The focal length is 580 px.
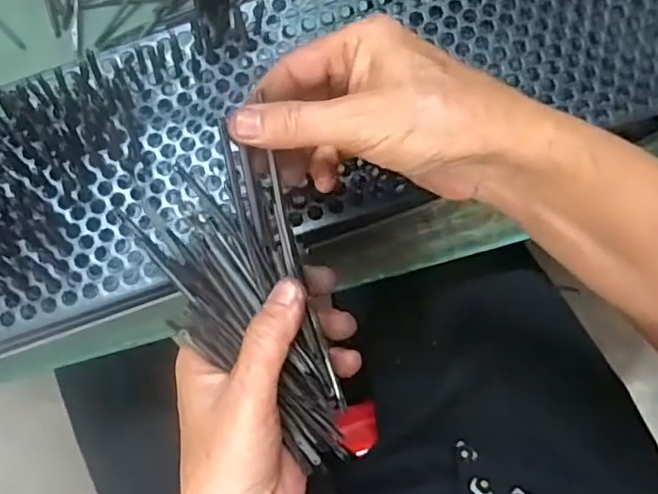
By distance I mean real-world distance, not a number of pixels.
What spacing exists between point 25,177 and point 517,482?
0.364 metres

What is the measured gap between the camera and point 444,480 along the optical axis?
42.1 centimetres

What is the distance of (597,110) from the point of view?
34.9 cm

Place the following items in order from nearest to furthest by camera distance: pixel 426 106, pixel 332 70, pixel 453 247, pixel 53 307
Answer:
pixel 426 106 < pixel 332 70 < pixel 53 307 < pixel 453 247

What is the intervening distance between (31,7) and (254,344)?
1.072 ft

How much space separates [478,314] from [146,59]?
29.4 centimetres

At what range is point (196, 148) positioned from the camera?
1.039ft

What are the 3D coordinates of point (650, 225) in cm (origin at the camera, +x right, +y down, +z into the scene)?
(12.5, -1.0, 26.2)

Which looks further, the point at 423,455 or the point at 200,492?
the point at 423,455

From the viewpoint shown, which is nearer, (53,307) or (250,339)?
(250,339)

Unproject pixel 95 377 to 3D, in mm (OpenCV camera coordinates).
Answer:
(-216, 120, 508)

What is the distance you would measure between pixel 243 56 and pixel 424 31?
0.343 feet

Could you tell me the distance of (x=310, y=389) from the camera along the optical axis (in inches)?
11.15

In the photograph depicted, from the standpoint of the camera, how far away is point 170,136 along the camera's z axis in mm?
316

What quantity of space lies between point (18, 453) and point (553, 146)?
92.1 centimetres

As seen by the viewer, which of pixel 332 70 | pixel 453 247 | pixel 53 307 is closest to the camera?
pixel 332 70

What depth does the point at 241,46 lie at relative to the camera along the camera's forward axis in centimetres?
32.6

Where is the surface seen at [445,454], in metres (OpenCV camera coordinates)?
(0.075, 0.141, 0.429)

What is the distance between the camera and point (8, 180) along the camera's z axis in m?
0.295

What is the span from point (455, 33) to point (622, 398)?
1.004ft

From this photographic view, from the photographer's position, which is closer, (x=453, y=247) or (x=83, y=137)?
(x=83, y=137)

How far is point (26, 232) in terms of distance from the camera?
0.293 m

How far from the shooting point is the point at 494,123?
0.242 meters
